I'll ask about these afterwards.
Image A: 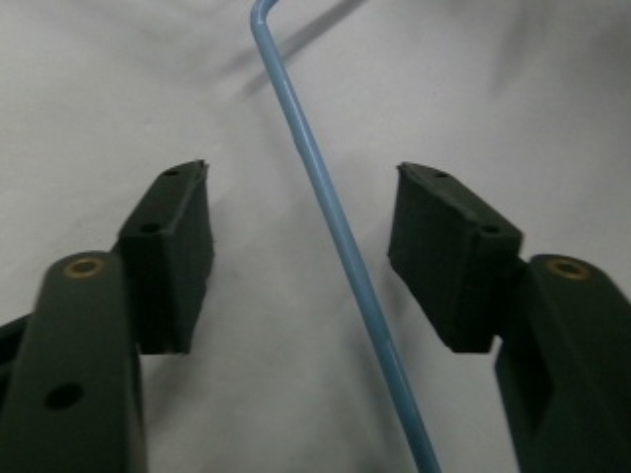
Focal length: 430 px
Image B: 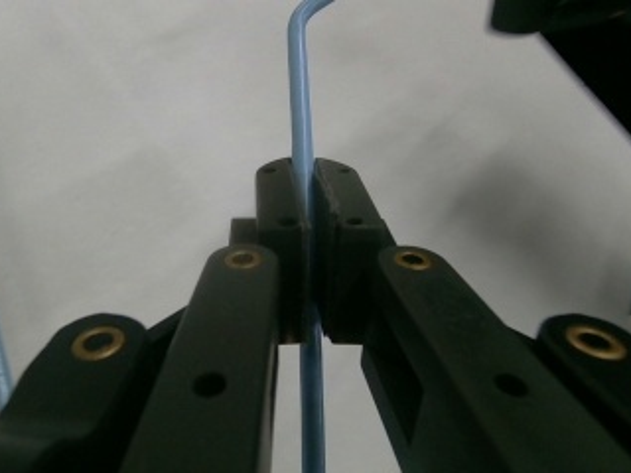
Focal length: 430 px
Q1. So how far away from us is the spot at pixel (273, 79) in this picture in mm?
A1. 214 millimetres.

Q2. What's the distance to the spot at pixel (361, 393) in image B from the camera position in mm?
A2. 170 millimetres.

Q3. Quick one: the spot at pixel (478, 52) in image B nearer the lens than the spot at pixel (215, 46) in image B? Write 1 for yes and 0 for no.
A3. 0

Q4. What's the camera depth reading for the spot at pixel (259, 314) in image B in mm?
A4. 64 millimetres.

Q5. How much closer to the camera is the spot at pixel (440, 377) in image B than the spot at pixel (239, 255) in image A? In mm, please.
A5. 53 millimetres.

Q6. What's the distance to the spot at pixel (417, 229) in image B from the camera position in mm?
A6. 227 millimetres.

